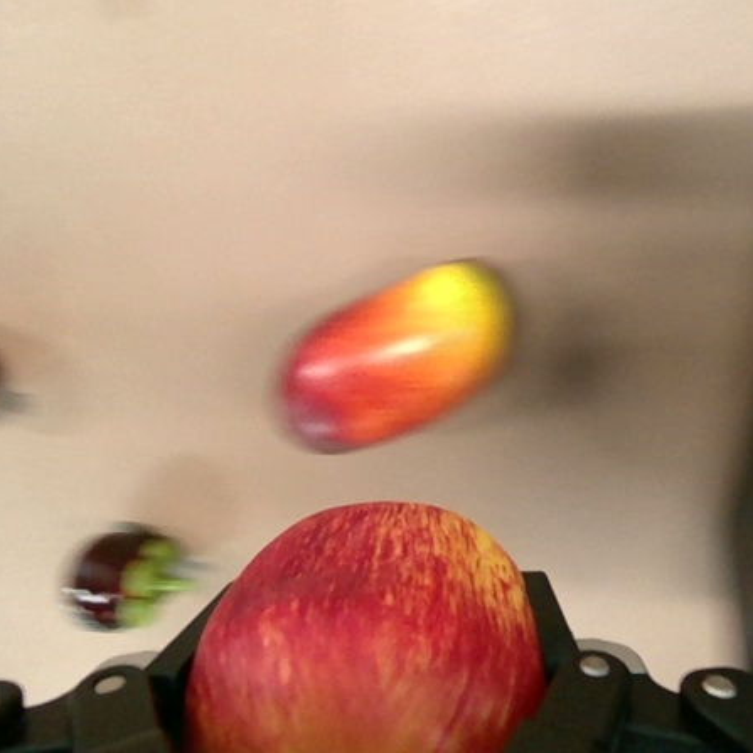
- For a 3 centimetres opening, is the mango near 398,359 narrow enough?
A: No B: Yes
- A: No
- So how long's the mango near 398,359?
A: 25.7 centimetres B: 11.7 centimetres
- B: 11.7 centimetres
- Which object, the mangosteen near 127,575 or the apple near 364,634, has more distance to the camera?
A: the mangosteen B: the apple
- A: the mangosteen
